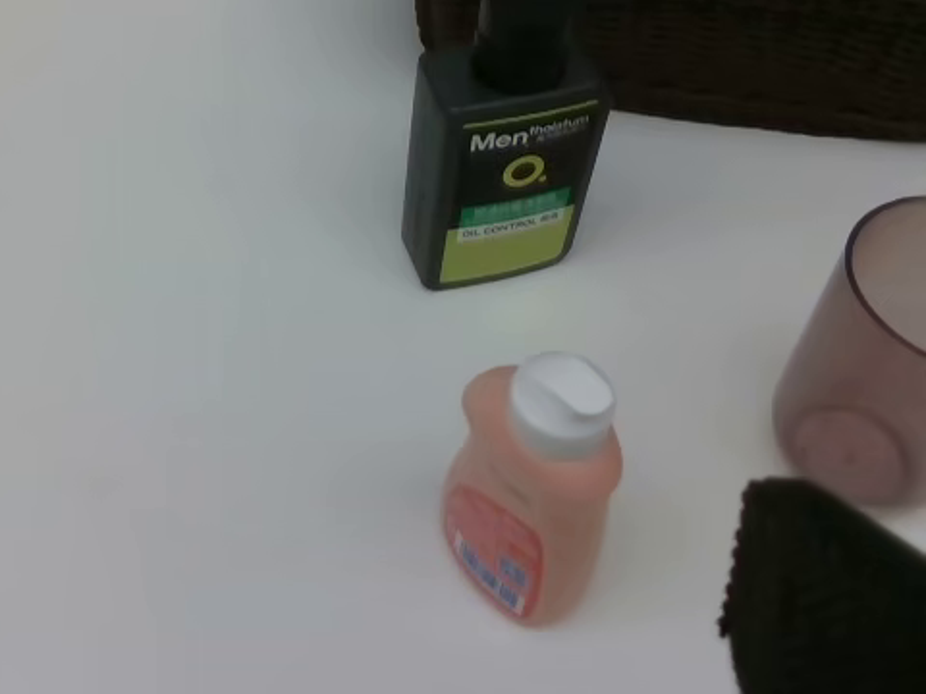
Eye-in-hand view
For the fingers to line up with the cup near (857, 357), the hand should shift 18.3 cm right.
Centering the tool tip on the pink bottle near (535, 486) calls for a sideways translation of 6.7 cm right.
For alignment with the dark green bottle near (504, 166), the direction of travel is right.
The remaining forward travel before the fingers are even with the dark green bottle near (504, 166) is 34.6 cm.
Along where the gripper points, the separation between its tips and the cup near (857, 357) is 25.4 cm.
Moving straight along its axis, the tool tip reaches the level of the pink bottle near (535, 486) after 21.2 cm.
